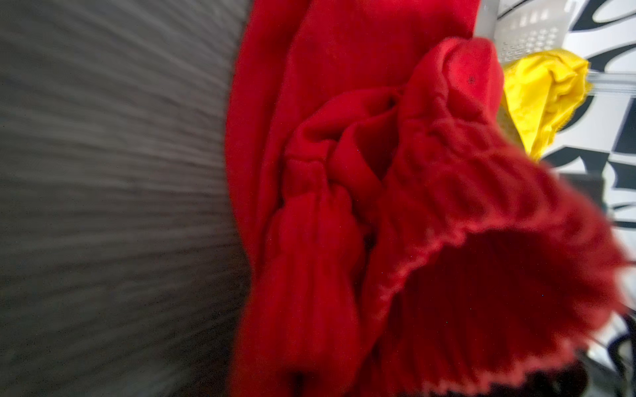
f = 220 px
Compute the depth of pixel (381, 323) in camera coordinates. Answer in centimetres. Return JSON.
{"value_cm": 6.1}

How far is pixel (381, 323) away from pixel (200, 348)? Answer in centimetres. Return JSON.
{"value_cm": 5.5}

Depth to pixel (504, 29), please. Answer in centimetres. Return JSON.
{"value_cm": 46.9}

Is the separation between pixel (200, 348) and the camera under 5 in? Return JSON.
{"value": true}

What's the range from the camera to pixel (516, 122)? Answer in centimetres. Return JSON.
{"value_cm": 37.9}

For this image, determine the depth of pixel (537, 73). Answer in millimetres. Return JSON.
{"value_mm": 371}

